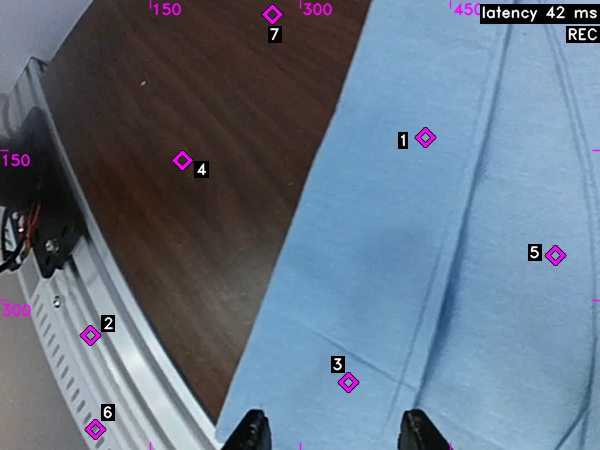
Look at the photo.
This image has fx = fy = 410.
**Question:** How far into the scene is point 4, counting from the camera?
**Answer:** 26.4 cm.

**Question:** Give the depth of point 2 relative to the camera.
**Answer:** 28.1 cm.

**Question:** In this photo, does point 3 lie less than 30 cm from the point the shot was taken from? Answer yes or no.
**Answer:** Yes.

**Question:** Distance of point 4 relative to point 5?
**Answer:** 22.4 cm.

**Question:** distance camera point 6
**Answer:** 26.5 cm.

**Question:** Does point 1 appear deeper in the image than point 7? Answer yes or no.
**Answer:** No.

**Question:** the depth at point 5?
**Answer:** 15.0 cm.

